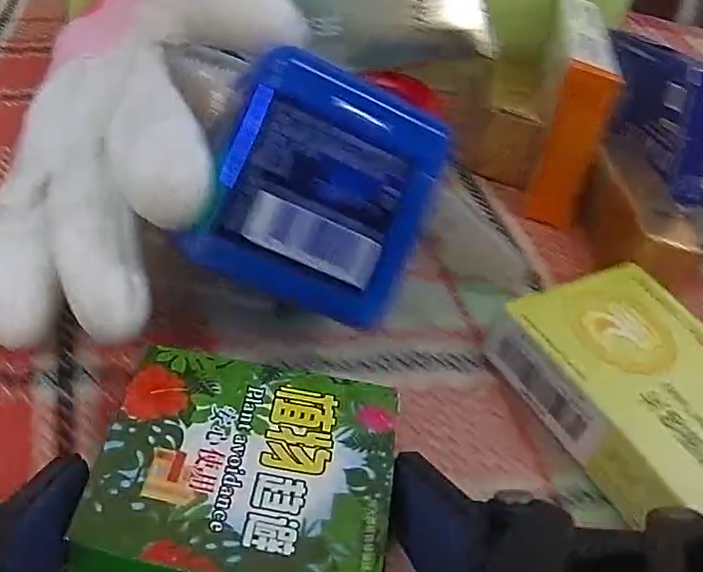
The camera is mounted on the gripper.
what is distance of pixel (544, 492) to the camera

That's 18.1 centimeters.

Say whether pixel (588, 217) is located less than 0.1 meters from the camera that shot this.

No

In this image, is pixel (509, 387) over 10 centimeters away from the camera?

Yes

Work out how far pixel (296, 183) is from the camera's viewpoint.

Maybe 17.2 centimeters.

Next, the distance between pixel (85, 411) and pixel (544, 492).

It comes to 11.8 centimeters.

